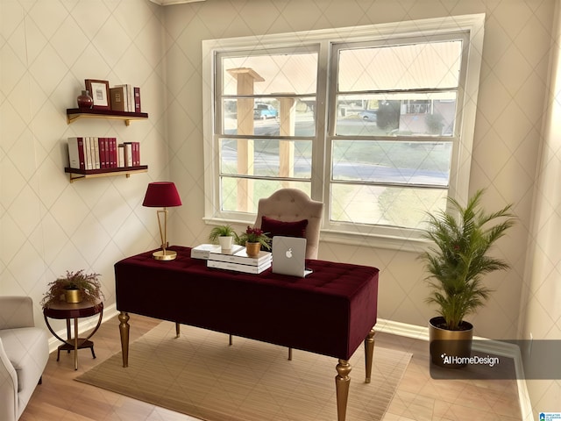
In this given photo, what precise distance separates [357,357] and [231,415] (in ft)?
3.62

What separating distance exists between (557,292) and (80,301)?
9.46 feet

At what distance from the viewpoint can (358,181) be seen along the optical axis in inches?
149

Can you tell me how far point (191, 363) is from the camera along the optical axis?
3119 millimetres

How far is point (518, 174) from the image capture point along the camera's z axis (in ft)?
10.4

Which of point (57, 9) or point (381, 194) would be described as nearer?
point (57, 9)

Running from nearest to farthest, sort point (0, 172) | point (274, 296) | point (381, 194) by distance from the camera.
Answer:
point (274, 296) → point (0, 172) → point (381, 194)

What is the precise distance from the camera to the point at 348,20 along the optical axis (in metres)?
3.54

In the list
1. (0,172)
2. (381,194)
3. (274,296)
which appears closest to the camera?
(274,296)

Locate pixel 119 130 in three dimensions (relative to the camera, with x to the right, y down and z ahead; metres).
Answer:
(-1.40, -0.70, 3.83)

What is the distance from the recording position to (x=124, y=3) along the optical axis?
376 centimetres

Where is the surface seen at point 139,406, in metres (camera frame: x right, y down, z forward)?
(-0.84, 1.17, 2.62)

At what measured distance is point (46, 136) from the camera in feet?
10.3

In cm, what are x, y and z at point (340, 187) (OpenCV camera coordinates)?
(53, -20, 388)

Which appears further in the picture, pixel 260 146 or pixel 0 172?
pixel 260 146

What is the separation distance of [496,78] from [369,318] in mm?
1979

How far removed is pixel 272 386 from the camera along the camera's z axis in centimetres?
284

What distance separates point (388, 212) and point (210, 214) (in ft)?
5.76

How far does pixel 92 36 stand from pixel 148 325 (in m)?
2.40

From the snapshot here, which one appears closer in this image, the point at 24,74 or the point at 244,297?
the point at 244,297

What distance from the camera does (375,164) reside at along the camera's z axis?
3713 millimetres

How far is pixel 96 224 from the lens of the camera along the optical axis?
367cm

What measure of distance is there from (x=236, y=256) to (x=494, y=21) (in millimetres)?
2455
